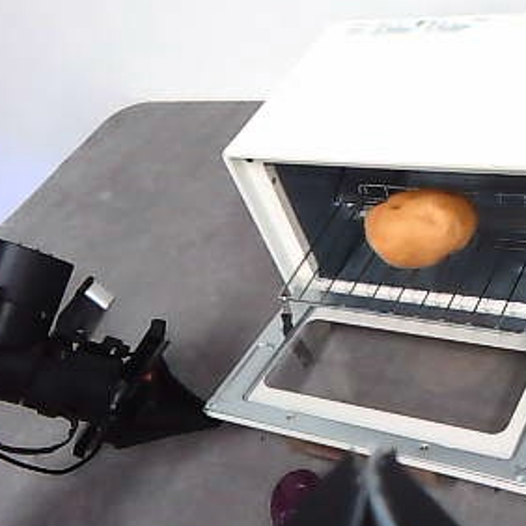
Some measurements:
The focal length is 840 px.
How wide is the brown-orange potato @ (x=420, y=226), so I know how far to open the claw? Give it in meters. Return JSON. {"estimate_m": 0.064}
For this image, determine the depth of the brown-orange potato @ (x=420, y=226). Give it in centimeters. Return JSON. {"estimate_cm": 66.5}
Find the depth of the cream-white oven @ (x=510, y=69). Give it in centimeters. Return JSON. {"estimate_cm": 64.7}
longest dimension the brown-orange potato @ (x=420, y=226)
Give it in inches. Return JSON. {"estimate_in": 3.6}
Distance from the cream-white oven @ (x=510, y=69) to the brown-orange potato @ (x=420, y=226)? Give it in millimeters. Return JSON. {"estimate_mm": 138}
